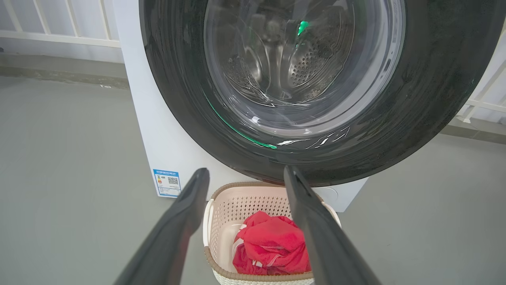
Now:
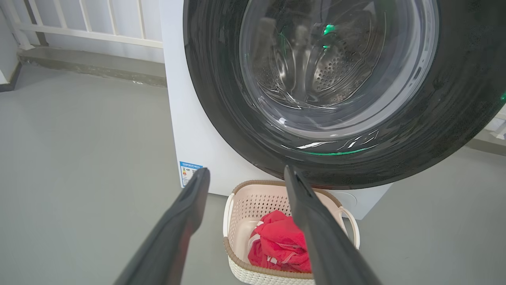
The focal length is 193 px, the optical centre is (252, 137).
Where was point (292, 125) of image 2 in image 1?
[265, 124]
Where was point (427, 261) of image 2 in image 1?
[407, 246]
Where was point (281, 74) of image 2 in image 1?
[255, 71]
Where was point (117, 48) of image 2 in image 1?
[80, 51]
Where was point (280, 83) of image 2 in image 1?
[253, 81]
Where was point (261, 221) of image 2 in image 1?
[244, 225]
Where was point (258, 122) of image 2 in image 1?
[232, 123]
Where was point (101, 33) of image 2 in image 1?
[61, 35]
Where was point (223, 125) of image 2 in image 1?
[196, 128]
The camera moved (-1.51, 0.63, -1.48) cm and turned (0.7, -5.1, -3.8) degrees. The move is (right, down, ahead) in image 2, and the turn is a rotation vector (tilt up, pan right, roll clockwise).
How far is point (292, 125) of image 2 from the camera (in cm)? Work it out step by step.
In image 1: (265, 124)
Lens distortion: small
With the camera's turn undone = (265, 124) rotated by (-0.7, 5.1, 3.8) degrees = (283, 128)
Disparity in x = 283 - 292 = -9 px, too small to triangulate
Depth ~ 40.0 cm
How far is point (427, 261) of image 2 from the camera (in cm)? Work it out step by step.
In image 1: (407, 246)
Lens distortion: too large to triangulate
Depth ~ 48.1 cm
